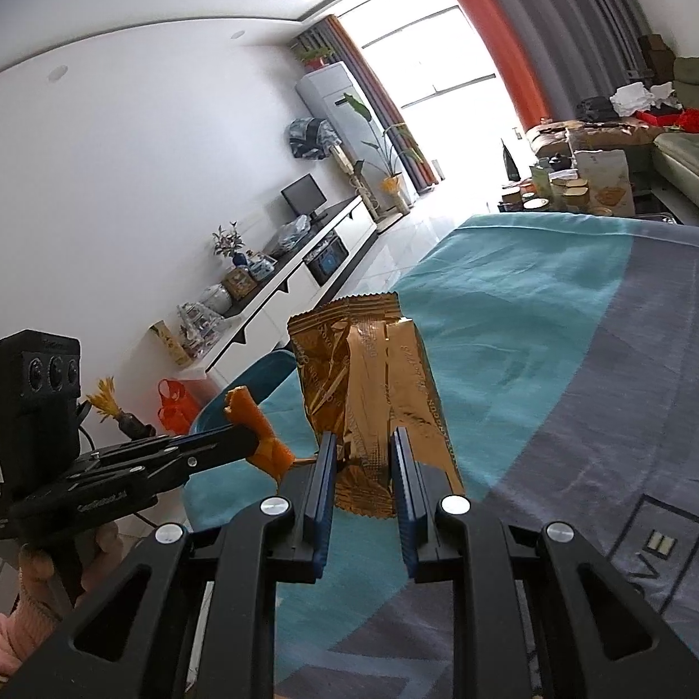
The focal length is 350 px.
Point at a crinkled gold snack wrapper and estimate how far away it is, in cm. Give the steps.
Location: (366, 379)
Edge pixels: (310, 424), (435, 387)
Size in pixels = sqrt((435 - 310)**2 + (424 - 387)**2) = 130 px
Actual size ~ 5.7 cm
Distance = focal length * actual size / size in pixels = 350 * 5.7 / 130 = 15.3 cm
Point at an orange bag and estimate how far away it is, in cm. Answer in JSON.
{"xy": [178, 410], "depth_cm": 146.6}
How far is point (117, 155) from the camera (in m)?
1.41
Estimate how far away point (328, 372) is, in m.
0.16
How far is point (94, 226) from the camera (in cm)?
135.4
